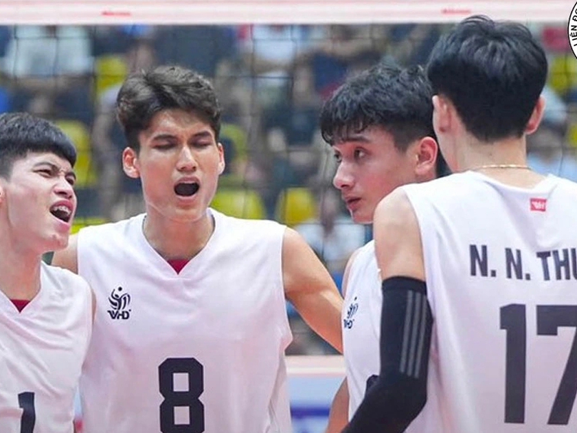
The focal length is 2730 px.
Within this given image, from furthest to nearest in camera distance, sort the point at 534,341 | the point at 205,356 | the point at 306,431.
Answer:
the point at 306,431 → the point at 205,356 → the point at 534,341

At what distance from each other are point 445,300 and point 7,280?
90.2 inches

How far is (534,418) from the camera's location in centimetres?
483

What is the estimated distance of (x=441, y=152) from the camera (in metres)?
5.68

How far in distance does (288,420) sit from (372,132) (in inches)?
43.4

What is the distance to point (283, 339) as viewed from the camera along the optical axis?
691cm

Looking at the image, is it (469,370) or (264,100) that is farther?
(264,100)

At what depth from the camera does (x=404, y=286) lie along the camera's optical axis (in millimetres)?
4692

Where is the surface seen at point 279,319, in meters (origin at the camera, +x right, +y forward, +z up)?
(-0.02, 6.91, -0.26)

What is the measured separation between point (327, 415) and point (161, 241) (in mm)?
1841

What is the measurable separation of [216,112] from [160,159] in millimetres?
216

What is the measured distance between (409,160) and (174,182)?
2.51 feet

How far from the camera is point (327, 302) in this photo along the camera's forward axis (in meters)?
6.99

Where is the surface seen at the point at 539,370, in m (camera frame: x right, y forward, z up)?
(0.44, 4.79, -0.27)

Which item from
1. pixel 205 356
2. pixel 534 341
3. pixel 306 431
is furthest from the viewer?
pixel 306 431

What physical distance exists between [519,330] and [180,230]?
2.33 m

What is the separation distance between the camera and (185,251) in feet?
23.0

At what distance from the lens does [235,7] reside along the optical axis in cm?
898

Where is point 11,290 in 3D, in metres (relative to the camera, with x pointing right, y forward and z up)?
(-0.69, 6.82, -0.18)

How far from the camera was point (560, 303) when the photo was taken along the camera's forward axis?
4813 millimetres

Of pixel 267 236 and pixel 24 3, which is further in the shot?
pixel 24 3

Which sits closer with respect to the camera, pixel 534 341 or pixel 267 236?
pixel 534 341

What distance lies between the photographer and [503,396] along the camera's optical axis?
4809 millimetres
